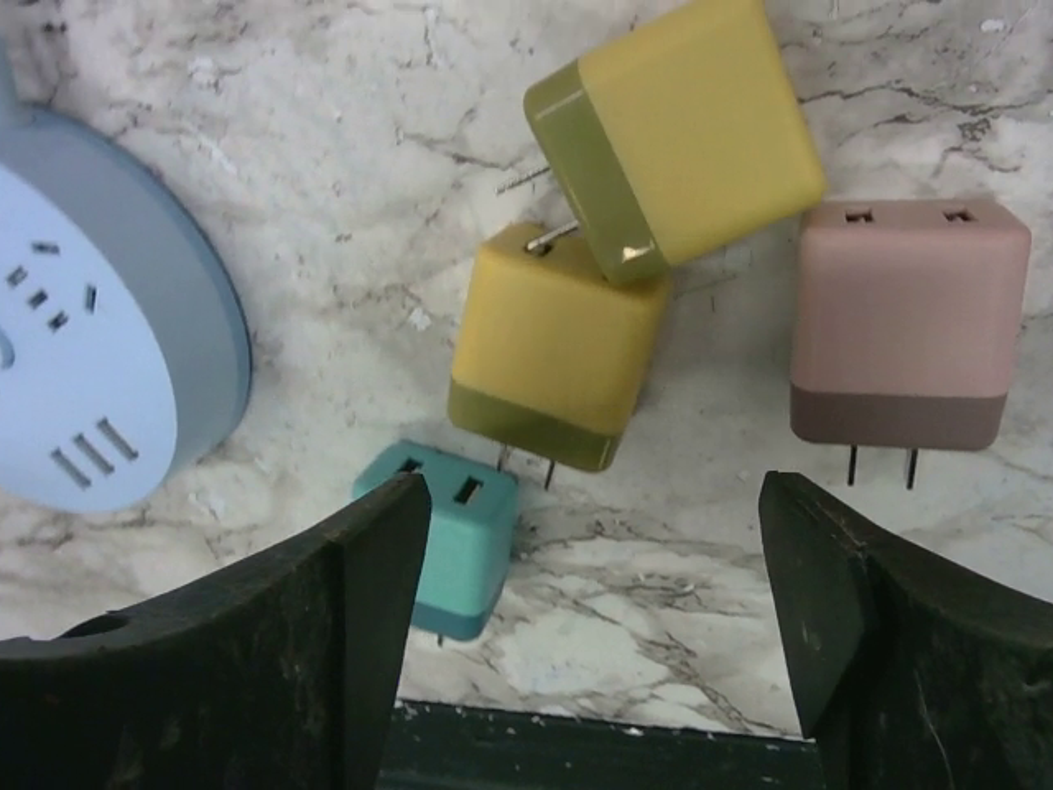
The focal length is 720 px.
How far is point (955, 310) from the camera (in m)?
0.129
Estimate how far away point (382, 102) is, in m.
0.159
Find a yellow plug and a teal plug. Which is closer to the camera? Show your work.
Yellow plug: pixel (558, 329), depth ~ 14.7 cm
Teal plug: pixel (471, 489), depth ~ 19.4 cm
Compare the depths: 14.7 < 19.4
Answer: yellow plug
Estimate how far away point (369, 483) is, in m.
0.188
